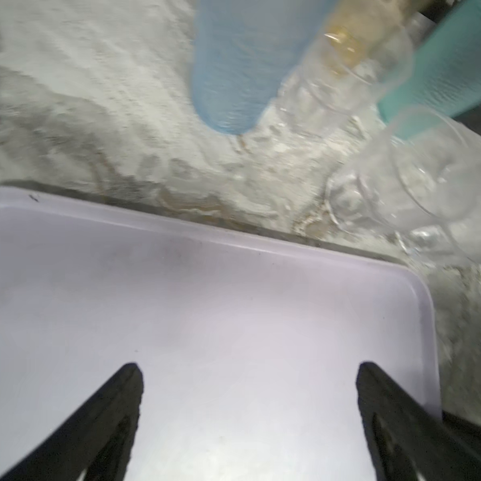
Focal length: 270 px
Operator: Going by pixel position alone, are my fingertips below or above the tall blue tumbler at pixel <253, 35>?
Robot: Below.
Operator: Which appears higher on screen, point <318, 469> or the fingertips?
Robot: The fingertips.
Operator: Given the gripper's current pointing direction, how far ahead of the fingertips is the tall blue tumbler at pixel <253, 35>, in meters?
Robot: 0.112 m.
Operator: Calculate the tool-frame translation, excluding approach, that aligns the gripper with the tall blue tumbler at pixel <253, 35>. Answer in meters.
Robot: Right: 0.001 m, then up: 0.109 m.
